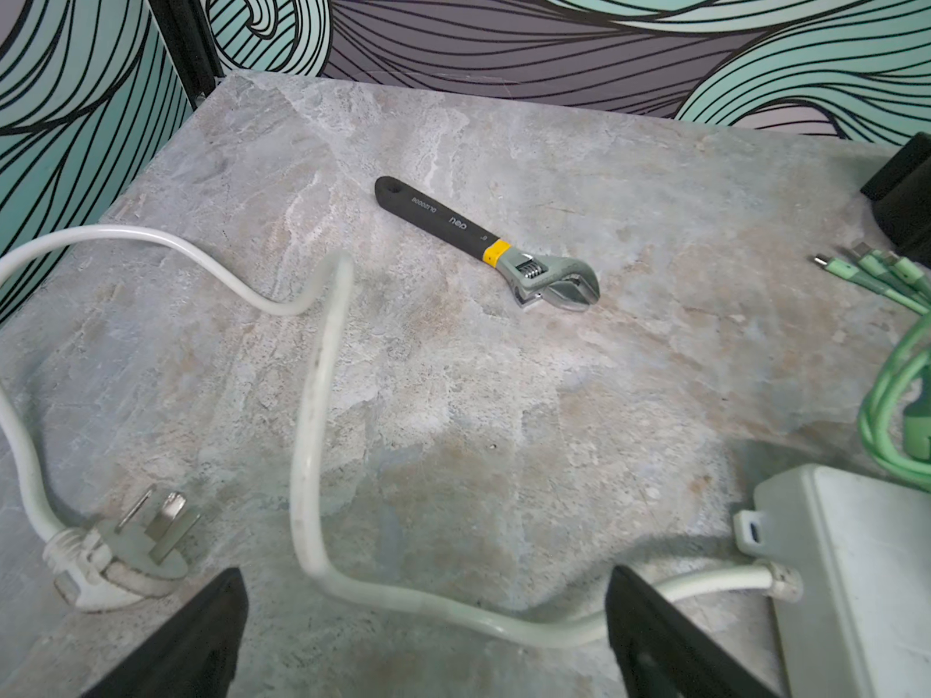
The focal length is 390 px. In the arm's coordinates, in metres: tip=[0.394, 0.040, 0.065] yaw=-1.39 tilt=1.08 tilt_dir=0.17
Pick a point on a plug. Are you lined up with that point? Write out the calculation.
Plug: at (118, 563)
Going straight down, the gripper lands at: (421, 605)
Gap right in the picture ~ -0.094 m
Gap up in the picture ~ 0.011 m
Picture right, in the arm's axes = (cos(yaw), sin(yaw)) = (cos(-1.39), sin(-1.39)) = (0.180, -0.984)
Picture up, in the arm's axes = (-sin(yaw), cos(yaw)) = (0.984, 0.180)
Move = gap right * picture right + gap up * picture up = -0.094 * (0.180, -0.984) + 0.011 * (0.984, 0.180) = (-0.006, 0.094) m
New position = tip + move = (0.394, 0.040) + (-0.006, 0.094) = (0.388, 0.134) m
Length of the move = sqrt((-0.006)**2 + 0.094**2) = 0.094 m
Lined up (within 0.02 m)? 0.094 >= 0.02, so no
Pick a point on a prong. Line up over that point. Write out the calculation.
Prong: at (149, 490)
Going straight down, the gripper lands at: (421, 605)
Gap right in the picture ~ -0.111 m
Gap up in the picture ~ 0.041 m
Picture right, in the arm's axes = (cos(yaw), sin(yaw)) = (cos(-1.39), sin(-1.39)) = (0.180, -0.984)
Picture up, in the arm's axes = (-sin(yaw), cos(yaw)) = (0.984, 0.180)
Move = gap right * picture right + gap up * picture up = -0.111 * (0.180, -0.984) + 0.041 * (0.984, 0.180) = (0.020, 0.117) m
New position = tip + move = (0.394, 0.040) + (0.020, 0.117) = (0.414, 0.157) m
Length of the move = sqrt(0.020**2 + 0.117**2) = 0.119 m
Lined up before the move (within 0.02 m)? 0.119 >= 0.02, so no
